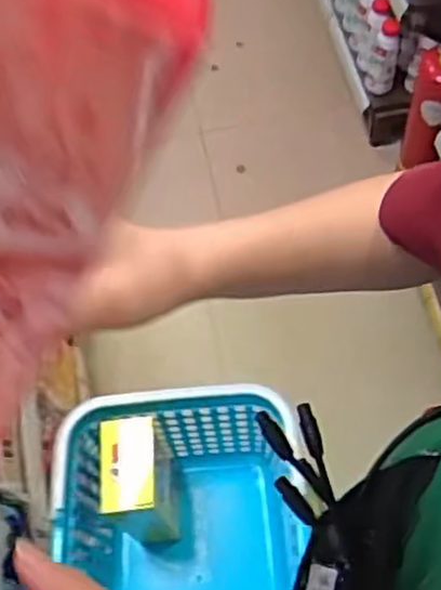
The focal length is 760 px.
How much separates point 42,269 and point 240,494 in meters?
0.954

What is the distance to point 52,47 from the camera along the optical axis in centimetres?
13.7

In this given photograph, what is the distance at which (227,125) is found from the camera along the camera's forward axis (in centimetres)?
187.5

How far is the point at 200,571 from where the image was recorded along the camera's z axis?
1015mm

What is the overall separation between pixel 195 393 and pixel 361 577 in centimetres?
45.4

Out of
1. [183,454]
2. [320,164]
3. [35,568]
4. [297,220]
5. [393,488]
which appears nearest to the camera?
[35,568]

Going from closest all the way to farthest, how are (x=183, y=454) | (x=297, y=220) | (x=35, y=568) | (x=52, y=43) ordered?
(x=52, y=43)
(x=35, y=568)
(x=297, y=220)
(x=183, y=454)

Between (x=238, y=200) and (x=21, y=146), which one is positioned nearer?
(x=21, y=146)

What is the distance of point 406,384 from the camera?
1586mm

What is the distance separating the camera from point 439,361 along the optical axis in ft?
5.143

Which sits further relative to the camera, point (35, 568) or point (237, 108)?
point (237, 108)

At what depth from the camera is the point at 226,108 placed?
187.5 cm

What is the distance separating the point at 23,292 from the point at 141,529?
3.006ft

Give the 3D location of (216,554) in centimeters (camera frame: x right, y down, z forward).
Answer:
(-0.4, 34.8, 103.1)

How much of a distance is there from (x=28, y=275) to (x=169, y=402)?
0.785 metres

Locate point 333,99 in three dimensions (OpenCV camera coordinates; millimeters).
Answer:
(286, -494, 1906)

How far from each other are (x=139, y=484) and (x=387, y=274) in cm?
47.7

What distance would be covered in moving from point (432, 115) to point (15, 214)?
153.7 cm

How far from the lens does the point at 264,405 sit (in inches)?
36.88

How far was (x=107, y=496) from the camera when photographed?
0.861 m

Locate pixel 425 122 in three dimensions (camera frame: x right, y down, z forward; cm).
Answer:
(43.5, -36.5, 159.3)

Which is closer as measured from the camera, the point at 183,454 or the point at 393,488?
the point at 393,488

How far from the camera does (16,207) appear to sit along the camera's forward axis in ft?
0.523
